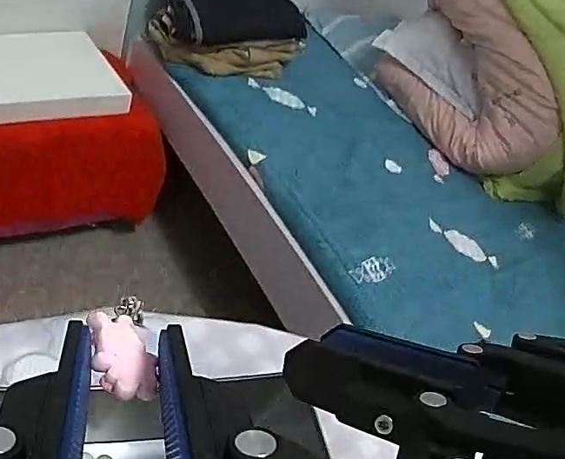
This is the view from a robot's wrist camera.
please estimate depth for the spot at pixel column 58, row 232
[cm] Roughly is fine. 119 centimetres
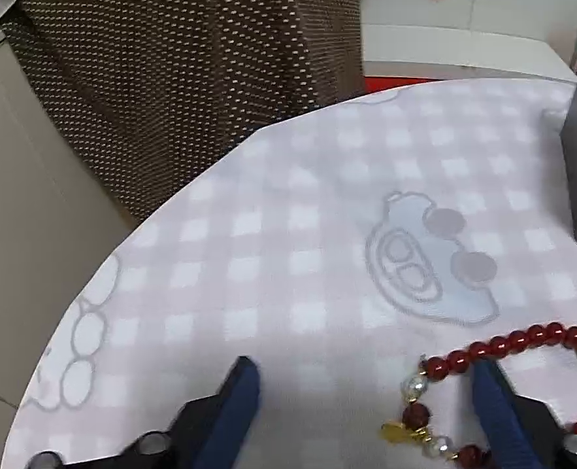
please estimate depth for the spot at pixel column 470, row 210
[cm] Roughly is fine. 16 centimetres
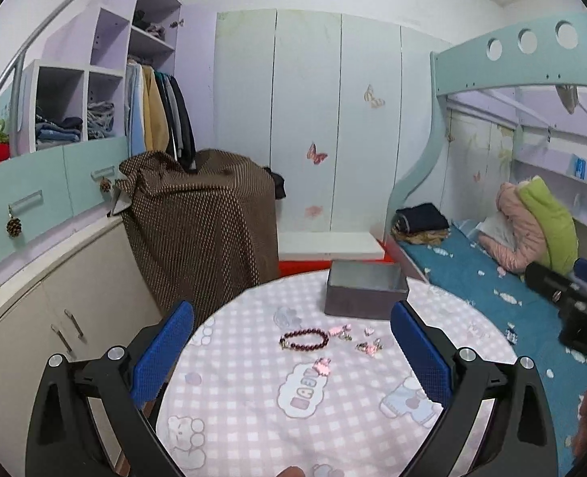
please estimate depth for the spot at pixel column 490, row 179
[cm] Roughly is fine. 140 centimetres
